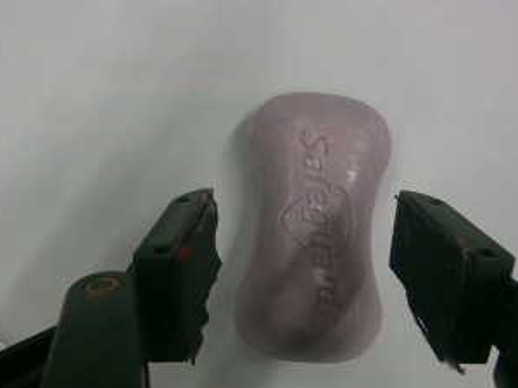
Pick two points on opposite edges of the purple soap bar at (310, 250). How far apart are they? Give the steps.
Actual size ≈ 8.8 cm
Endpoints: (305, 361), (319, 96)
Size in pixels = √((319 - 305)² + (361 - 96)²) = 265 px
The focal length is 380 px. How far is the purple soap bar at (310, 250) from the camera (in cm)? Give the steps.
Distance = focal length · actual size / size in pixels = 380 · 8.8 / 265 = 12.6 cm
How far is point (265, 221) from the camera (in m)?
0.123
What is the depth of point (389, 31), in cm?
16.1
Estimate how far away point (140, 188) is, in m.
0.149
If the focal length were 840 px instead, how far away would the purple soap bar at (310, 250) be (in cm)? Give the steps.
Distance = focal length · actual size / size in pixels = 840 · 8.8 / 265 = 27.9 cm
